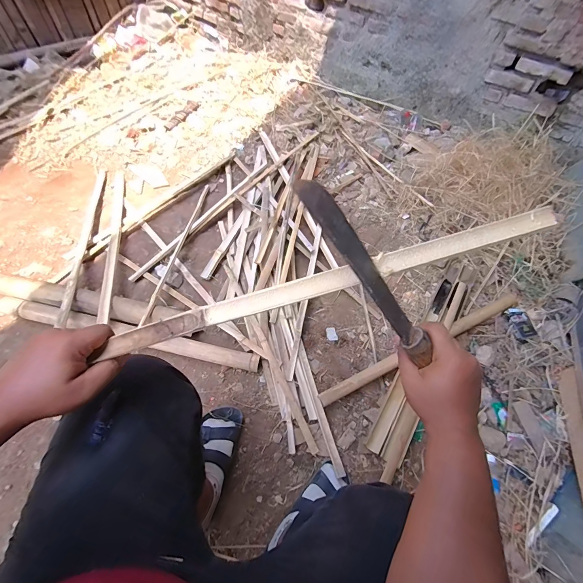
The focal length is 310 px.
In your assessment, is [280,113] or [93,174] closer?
[93,174]

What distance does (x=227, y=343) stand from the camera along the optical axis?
3.150 ft

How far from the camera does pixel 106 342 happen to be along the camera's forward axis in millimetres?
369

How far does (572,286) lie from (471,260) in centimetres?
33.9

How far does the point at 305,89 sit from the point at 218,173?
784 millimetres

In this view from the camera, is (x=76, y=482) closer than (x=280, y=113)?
Yes

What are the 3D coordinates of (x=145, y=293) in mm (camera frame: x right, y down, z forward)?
(-477, 9, 1042)

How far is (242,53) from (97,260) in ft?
5.53

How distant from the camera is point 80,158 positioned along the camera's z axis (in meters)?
1.45

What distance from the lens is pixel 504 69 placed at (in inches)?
56.33

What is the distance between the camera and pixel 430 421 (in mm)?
329

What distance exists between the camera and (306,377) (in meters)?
0.86

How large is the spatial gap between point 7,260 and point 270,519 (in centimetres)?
119.9

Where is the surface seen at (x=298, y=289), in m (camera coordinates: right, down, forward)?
(0.009, -0.001, 0.341)

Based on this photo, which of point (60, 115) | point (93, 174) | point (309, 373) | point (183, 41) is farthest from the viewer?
point (183, 41)

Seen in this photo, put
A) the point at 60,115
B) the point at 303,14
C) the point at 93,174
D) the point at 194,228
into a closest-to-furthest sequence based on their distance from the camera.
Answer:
the point at 194,228 < the point at 93,174 < the point at 60,115 < the point at 303,14

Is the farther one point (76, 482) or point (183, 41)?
point (183, 41)

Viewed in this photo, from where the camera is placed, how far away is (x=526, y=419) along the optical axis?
2.651ft

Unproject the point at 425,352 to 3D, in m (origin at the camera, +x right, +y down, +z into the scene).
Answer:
(0.151, 0.069, 0.336)

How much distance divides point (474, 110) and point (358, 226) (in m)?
0.97

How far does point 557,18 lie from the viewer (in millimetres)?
1259

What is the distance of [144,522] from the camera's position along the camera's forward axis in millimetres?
372

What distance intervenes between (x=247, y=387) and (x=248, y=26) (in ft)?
7.19
